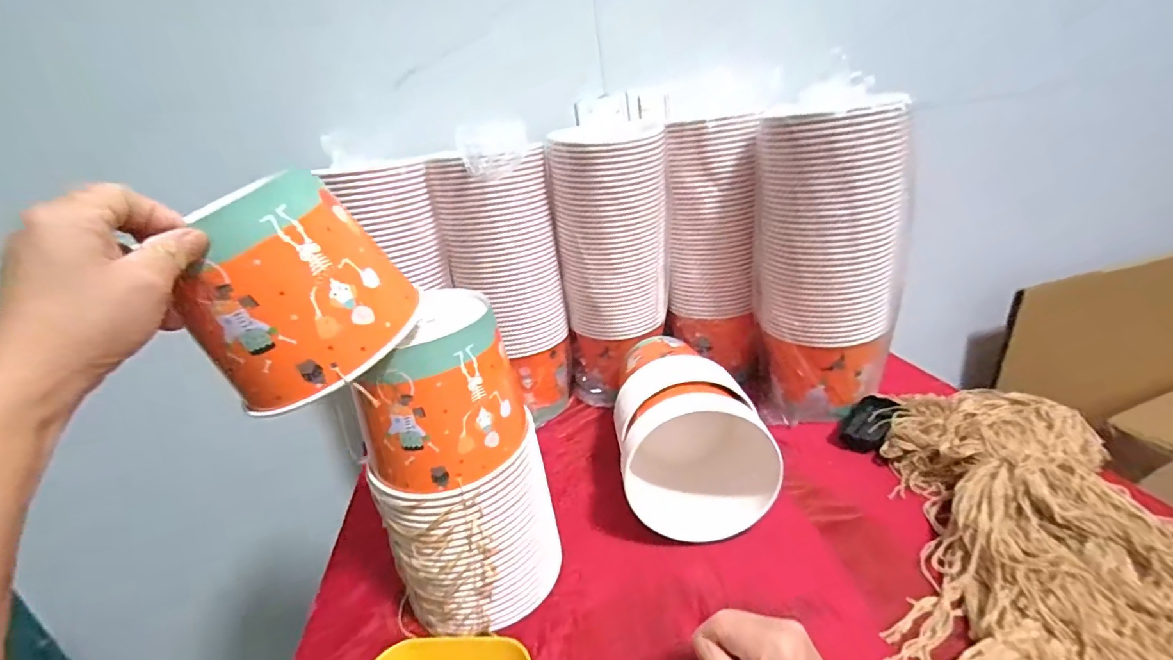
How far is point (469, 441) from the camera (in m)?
0.431
